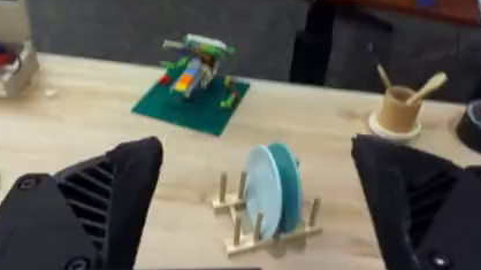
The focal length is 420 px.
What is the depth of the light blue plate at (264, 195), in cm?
50.3
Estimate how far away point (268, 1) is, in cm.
314.0
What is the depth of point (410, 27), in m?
2.953
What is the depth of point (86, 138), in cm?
65.4
